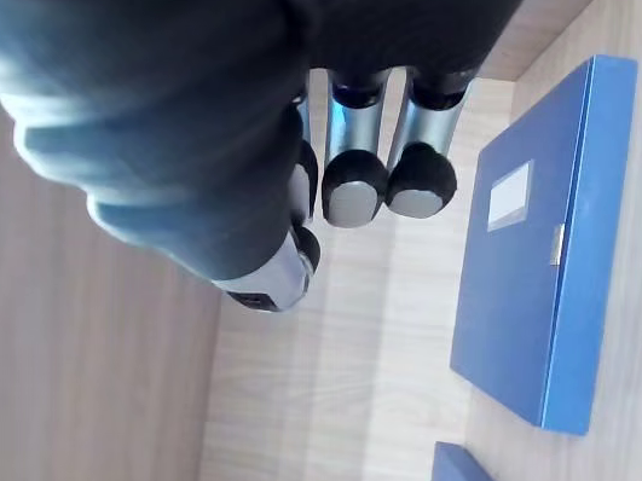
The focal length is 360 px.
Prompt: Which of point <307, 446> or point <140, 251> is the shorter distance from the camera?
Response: Point <140, 251>.

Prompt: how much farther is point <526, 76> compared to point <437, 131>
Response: About 35.4 centimetres.

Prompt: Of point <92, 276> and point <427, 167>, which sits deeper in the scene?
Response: Point <92, 276>.

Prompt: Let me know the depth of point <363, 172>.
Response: About 12.3 centimetres.

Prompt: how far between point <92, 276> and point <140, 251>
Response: About 5.7 centimetres.

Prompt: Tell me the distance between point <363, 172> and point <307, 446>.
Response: About 47.4 centimetres.

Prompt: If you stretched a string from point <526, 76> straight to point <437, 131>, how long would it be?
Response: About 44.3 centimetres.

